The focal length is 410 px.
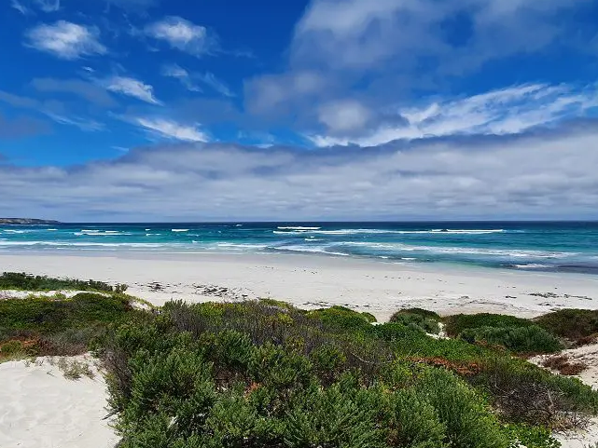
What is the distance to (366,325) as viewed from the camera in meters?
11.8

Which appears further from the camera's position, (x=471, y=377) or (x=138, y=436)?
(x=471, y=377)

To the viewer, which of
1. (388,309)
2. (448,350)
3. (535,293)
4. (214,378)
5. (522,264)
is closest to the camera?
(214,378)

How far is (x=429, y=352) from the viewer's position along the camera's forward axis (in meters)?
9.60

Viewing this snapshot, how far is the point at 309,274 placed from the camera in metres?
29.7

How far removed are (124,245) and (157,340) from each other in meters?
57.0

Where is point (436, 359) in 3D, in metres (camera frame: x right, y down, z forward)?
(2.79, 2.81, 8.44)

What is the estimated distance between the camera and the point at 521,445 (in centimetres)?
506

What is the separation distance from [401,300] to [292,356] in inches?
671

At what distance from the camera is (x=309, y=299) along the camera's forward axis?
20762 millimetres

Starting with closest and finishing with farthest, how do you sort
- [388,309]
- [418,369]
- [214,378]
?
[214,378]
[418,369]
[388,309]

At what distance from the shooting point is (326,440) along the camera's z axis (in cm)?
366

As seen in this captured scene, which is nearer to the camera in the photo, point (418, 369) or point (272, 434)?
point (272, 434)

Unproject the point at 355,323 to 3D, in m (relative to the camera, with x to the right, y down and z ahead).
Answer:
(1.63, 2.96, 11.94)

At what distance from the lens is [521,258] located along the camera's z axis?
41.9 m

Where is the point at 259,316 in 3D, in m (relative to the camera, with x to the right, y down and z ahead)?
(-0.76, 1.78, 7.64)

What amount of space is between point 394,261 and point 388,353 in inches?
1281

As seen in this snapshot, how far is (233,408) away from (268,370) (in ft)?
3.54

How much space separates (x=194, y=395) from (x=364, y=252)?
43714mm

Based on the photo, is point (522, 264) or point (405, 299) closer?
point (405, 299)

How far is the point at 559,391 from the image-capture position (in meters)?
6.52

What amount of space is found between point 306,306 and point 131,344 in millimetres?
13531

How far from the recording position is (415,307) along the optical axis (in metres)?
18.1
